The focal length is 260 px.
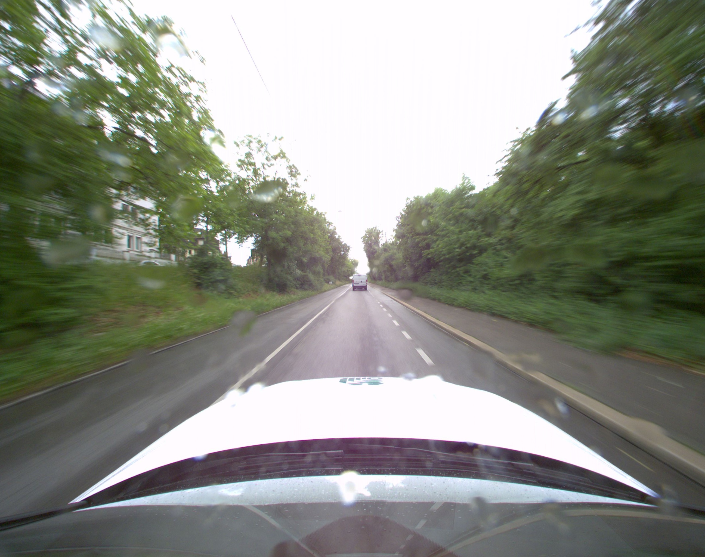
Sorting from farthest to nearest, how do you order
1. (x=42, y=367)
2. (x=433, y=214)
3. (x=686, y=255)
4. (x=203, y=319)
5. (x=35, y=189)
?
1. (x=433, y=214)
2. (x=203, y=319)
3. (x=35, y=189)
4. (x=42, y=367)
5. (x=686, y=255)

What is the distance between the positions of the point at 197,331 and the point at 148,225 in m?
8.08

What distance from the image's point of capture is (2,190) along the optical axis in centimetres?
428

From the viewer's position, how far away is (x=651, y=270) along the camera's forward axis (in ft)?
15.7

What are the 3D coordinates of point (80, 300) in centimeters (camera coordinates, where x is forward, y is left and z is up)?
(594, 624, -52)

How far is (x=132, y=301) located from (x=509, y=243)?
14.2 m

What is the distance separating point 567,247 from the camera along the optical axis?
242 inches

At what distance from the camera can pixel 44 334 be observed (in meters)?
5.63

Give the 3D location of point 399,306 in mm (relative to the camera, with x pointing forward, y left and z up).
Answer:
(13867, -2205, -1554)

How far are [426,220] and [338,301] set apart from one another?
7.78 meters

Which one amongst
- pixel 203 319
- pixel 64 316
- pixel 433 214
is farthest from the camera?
pixel 433 214

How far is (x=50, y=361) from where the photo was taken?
4907 mm

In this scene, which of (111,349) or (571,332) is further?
(111,349)

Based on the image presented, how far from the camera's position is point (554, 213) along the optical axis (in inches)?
260

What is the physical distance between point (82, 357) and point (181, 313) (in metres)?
4.26

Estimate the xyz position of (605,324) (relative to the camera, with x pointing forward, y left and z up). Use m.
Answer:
(4.70, -4.42, -0.84)

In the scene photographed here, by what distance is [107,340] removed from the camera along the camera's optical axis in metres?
6.01

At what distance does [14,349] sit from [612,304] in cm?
1185

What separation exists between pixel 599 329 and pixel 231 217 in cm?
2051

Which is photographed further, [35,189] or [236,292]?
[236,292]

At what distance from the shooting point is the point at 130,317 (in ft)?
25.1

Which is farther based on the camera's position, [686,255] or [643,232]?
[643,232]

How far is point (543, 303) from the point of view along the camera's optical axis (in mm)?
6710
